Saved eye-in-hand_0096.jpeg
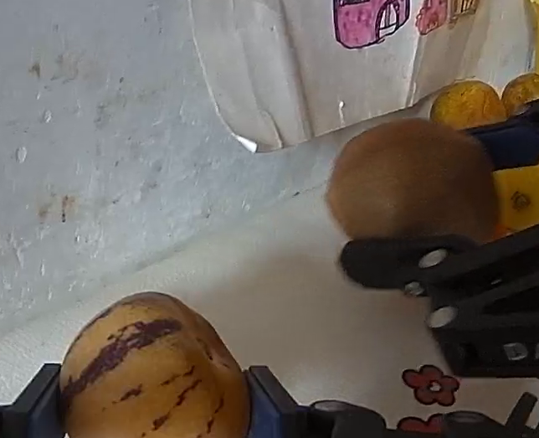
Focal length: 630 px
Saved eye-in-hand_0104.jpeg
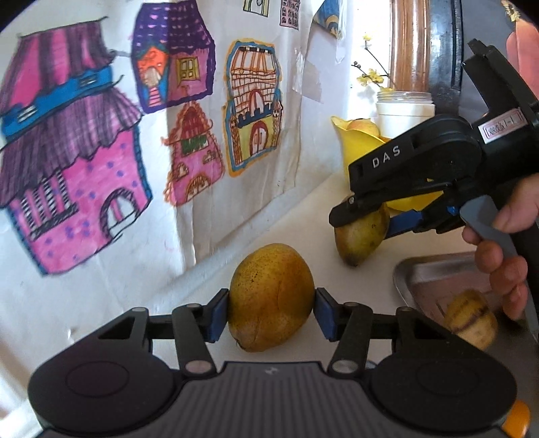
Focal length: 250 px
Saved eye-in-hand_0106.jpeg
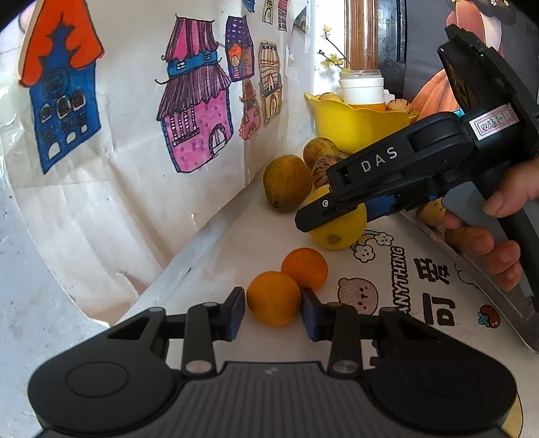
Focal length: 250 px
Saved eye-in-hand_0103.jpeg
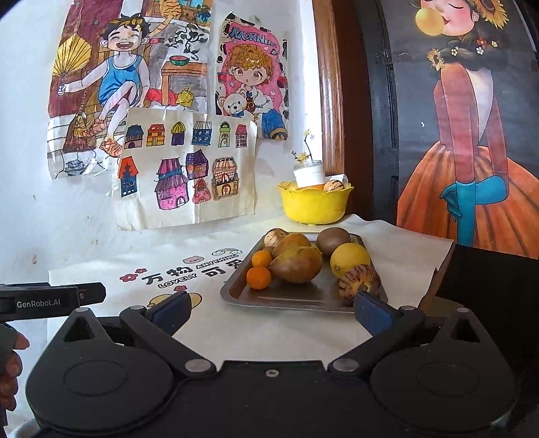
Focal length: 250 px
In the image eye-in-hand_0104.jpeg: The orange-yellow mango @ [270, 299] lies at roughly 12.4 cm from the camera.
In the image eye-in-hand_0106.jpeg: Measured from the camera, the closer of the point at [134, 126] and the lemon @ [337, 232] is the point at [134, 126].
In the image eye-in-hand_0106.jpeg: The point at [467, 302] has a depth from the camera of 15.9 cm.
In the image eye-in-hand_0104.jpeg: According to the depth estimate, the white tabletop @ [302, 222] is 28.0 cm from the camera.
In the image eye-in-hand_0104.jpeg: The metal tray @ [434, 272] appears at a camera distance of 20.5 cm.
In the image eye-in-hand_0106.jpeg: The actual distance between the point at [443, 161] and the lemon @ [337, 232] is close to 10.2 cm.
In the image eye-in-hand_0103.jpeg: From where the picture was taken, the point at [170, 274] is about 38.1 cm away.
